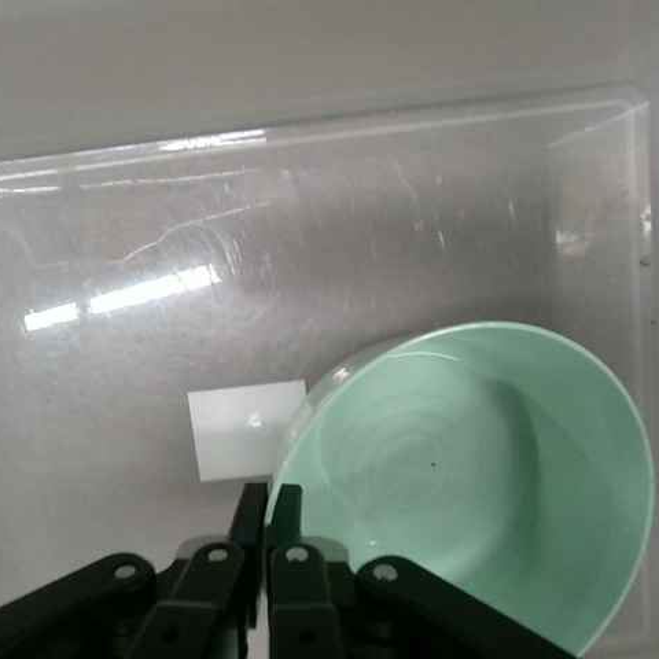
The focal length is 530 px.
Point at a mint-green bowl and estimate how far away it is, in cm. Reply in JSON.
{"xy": [478, 481], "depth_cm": 19.4}
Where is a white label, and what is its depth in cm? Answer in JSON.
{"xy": [245, 429], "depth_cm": 20.5}
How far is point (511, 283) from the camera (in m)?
0.196
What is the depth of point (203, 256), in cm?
19.5
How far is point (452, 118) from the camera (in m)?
0.185
